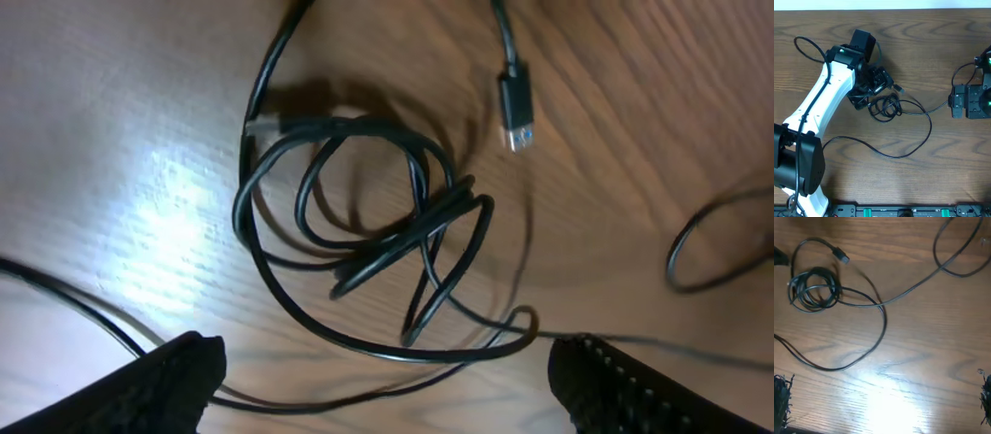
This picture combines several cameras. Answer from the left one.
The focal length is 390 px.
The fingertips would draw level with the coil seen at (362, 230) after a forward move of 117 millimeters.
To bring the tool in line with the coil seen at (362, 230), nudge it left.
